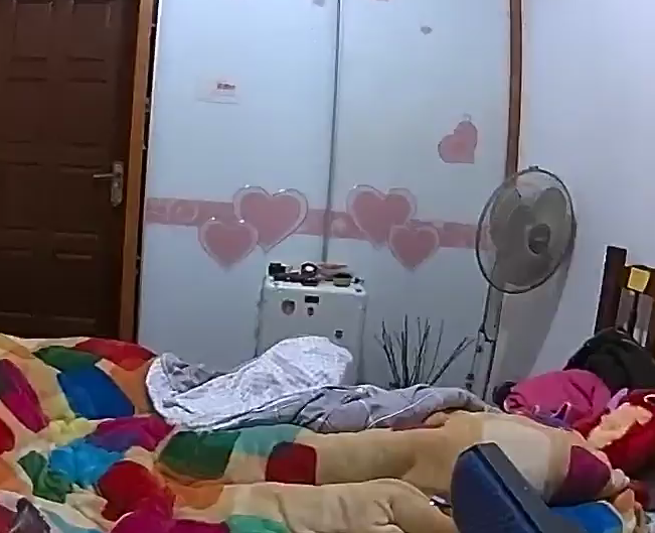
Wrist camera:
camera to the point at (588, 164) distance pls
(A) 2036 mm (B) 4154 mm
(A) 2036 mm

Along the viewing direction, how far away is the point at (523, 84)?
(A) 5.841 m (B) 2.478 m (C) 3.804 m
(B) 2.478 m

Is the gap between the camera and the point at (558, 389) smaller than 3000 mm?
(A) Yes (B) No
(A) Yes

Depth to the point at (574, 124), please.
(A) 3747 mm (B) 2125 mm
(B) 2125 mm

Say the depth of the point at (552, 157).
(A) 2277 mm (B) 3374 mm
(A) 2277 mm

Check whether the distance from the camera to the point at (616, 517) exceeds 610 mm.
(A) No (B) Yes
(B) Yes

